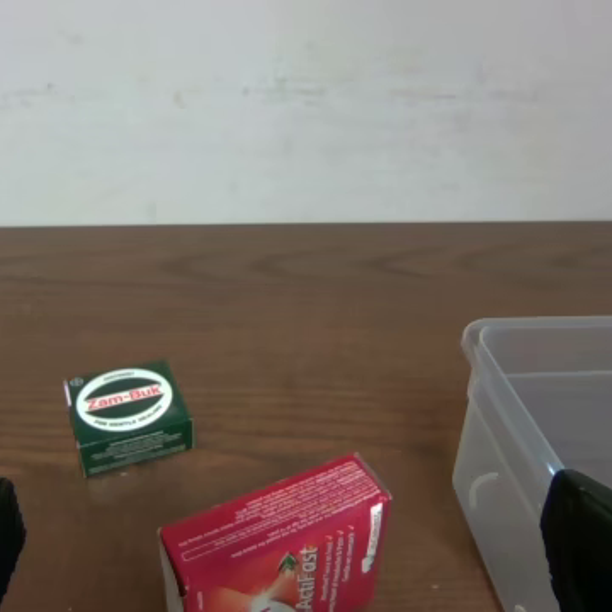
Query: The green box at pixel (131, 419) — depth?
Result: 313 millimeters.
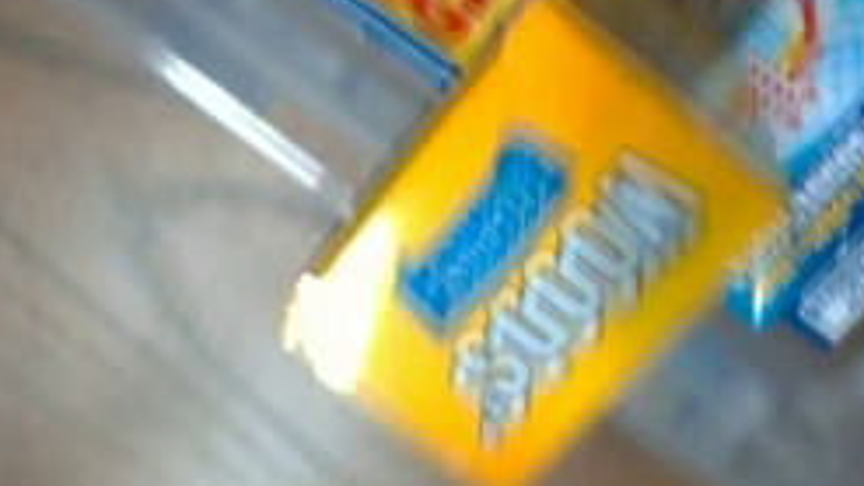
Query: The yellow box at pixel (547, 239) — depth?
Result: 137 millimeters.
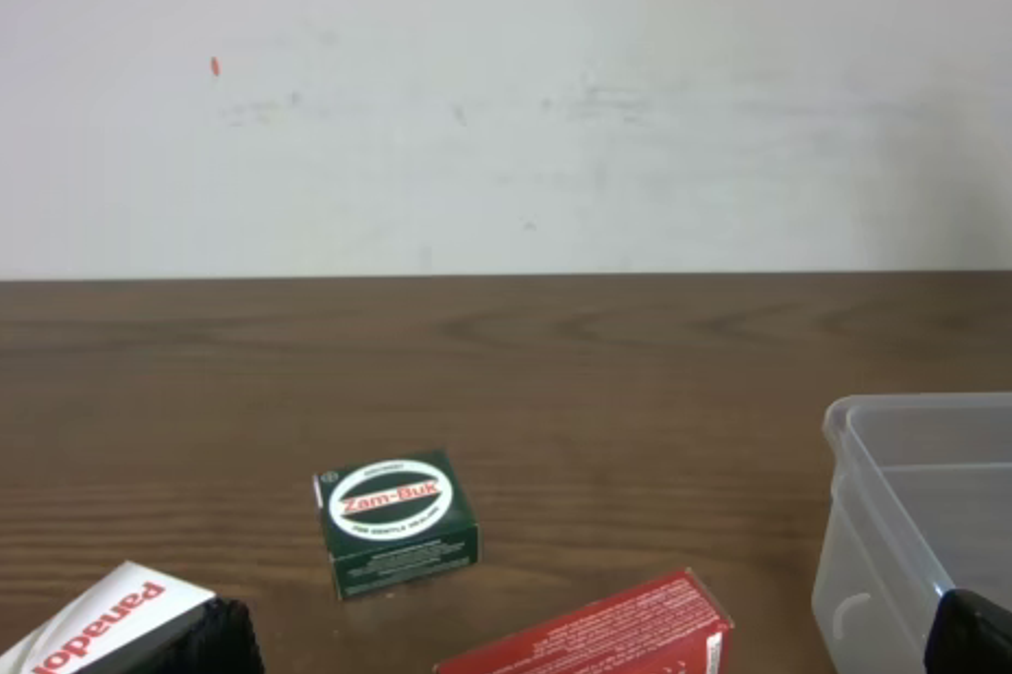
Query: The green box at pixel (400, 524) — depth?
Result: 314 millimeters.
